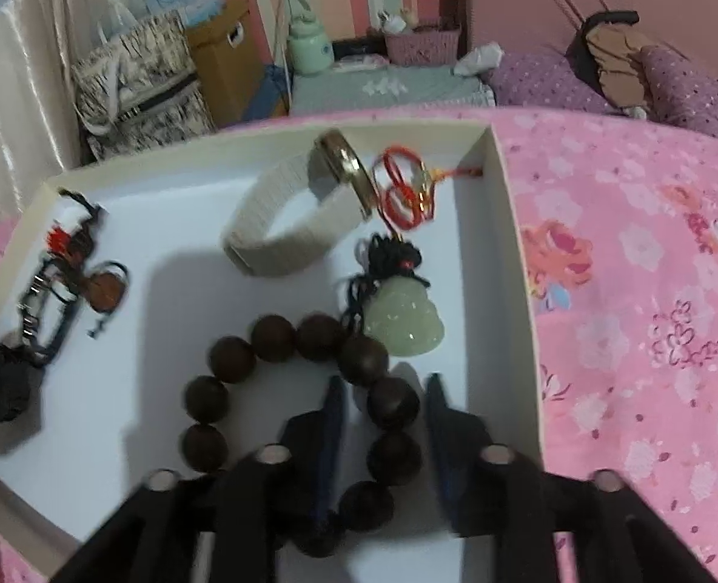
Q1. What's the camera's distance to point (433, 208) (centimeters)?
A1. 18.0 centimeters

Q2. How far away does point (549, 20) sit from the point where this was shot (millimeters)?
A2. 646 millimeters

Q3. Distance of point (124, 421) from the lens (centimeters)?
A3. 14.8 centimeters

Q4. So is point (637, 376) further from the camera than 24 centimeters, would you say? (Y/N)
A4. N

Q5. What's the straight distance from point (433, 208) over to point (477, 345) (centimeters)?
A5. 7.4 centimeters

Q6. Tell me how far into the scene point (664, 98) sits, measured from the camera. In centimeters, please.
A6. 49.1 centimeters

